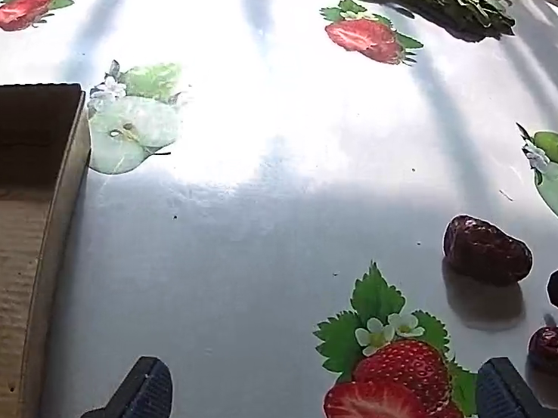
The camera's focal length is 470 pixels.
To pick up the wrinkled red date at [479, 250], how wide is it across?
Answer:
roughly 2.5 cm
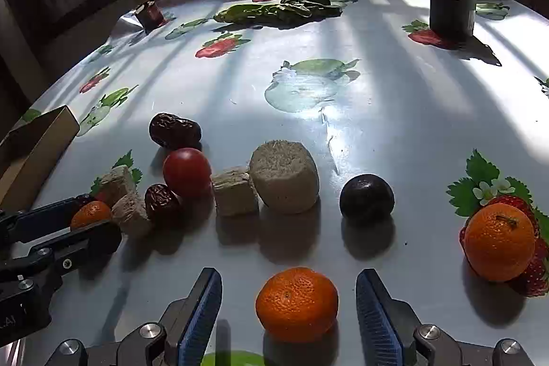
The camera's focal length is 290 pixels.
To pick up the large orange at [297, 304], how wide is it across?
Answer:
roughly 3.1 cm
